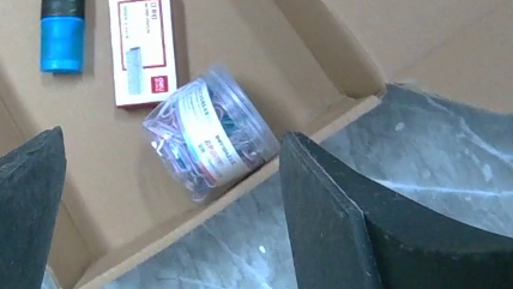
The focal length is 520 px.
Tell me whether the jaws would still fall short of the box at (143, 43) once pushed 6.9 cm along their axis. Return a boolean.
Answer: true
